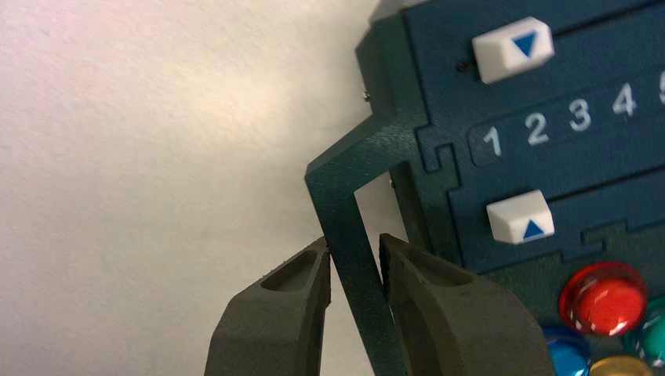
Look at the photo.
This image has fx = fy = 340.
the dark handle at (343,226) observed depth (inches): 4.9
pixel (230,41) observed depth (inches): 7.3
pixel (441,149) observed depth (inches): 4.6
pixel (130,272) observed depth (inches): 8.9
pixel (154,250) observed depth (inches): 8.7
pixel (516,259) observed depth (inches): 5.1
